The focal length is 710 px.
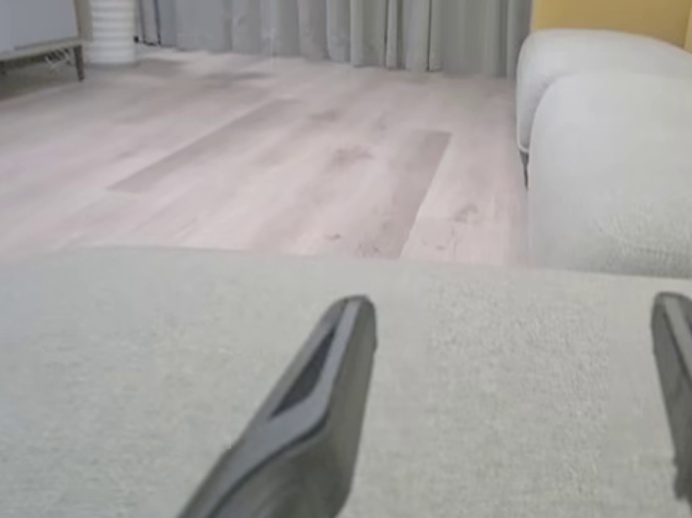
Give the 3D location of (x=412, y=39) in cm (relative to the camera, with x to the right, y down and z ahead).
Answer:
(34.1, -112.5, 362.3)

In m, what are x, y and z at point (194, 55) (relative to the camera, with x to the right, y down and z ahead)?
(-0.716, -0.997, 3.684)

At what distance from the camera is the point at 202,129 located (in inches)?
91.49

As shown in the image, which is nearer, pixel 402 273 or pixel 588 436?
pixel 588 436

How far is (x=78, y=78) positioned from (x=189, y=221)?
66.29 inches

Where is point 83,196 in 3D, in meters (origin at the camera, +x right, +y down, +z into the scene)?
(-0.573, -0.140, 1.742)

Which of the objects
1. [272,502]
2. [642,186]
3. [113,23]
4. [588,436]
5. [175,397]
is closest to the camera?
[272,502]

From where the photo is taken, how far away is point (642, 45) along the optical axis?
2055 millimetres

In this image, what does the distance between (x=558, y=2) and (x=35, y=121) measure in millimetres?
1825

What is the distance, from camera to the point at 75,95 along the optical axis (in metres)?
2.716

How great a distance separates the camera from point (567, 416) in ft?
0.973

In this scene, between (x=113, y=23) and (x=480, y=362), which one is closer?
(x=480, y=362)

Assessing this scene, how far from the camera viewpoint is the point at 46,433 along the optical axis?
31.8 centimetres

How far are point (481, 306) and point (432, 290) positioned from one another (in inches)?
1.45

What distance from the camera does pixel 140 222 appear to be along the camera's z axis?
159.6cm

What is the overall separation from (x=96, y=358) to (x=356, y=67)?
3.394 m

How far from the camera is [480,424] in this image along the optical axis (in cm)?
29.6

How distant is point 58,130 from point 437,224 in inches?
49.30

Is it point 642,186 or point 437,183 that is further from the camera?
point 437,183

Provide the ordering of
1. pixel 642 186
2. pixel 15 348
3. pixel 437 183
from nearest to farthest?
1. pixel 15 348
2. pixel 642 186
3. pixel 437 183

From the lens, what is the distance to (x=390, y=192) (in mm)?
1801

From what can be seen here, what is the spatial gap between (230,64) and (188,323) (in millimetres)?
3266

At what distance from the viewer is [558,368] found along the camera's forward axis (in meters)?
0.333
